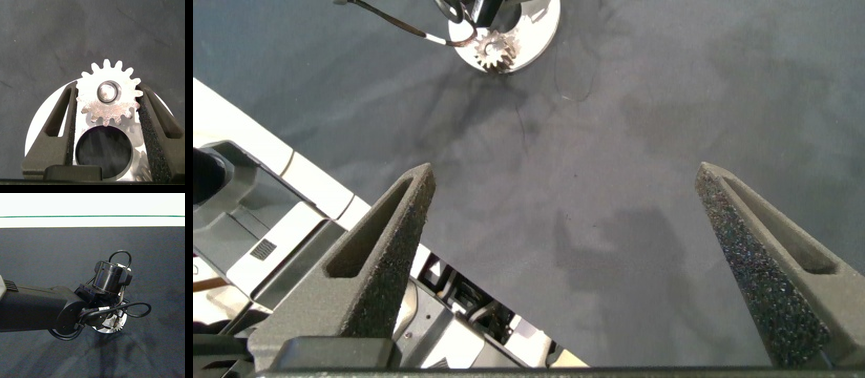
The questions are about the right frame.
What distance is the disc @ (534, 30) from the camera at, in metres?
Roughly 0.390 m from the viewpoint.
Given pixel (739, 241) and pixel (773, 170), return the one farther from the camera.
The more distant is pixel (773, 170).
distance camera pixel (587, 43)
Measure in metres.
Roughly 0.376 m from the viewpoint.
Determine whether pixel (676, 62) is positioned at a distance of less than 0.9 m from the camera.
Yes
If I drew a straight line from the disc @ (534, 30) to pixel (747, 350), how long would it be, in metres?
Roughly 0.396 m in a straight line.
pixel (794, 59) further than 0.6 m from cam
No
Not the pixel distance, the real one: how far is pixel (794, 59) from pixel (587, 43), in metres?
Somewhere around 0.200 m.
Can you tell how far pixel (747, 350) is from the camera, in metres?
Roughly 0.320 m from the viewpoint.
